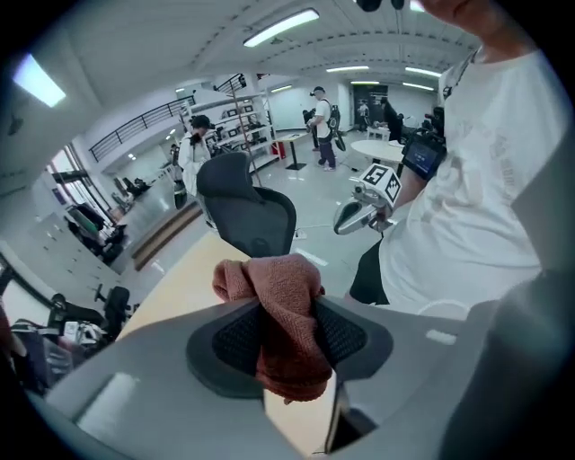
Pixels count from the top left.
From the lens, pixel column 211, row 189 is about 0.50 m away.
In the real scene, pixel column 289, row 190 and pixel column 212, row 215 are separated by 2.01 m, point to point.
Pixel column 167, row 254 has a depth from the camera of 1.88 m.
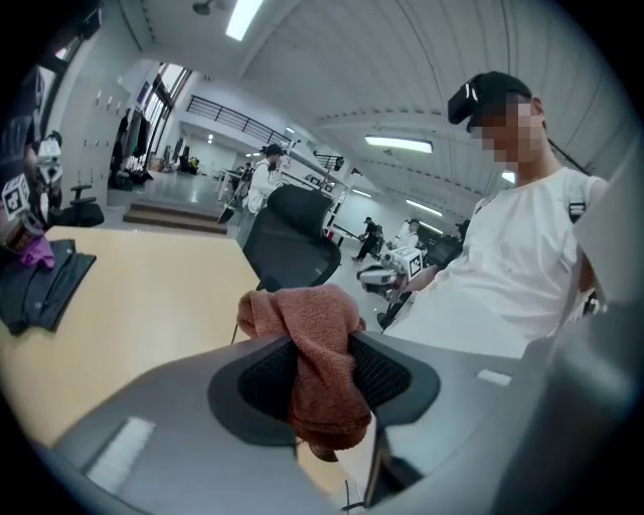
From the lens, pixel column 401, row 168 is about 3.28 m away.
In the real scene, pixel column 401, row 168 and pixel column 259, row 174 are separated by 3.42 m, point to point.
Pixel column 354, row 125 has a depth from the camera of 2.31 m.
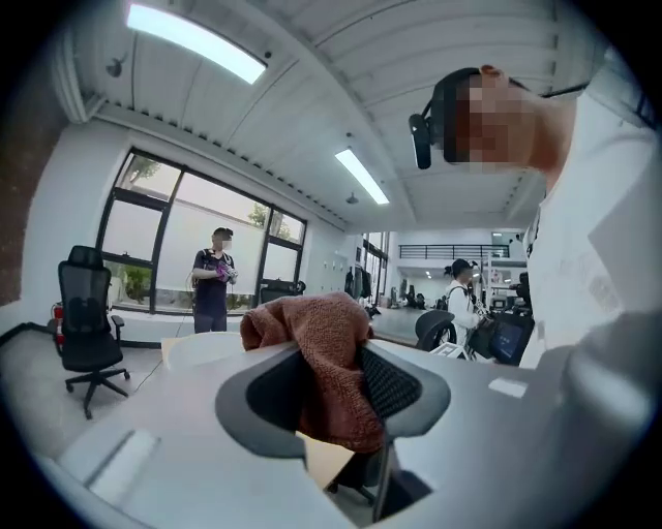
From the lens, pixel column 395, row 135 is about 1.43 m away.
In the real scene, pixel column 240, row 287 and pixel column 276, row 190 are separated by 1.89 m, point to point.
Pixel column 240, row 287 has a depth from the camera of 2.56 m.
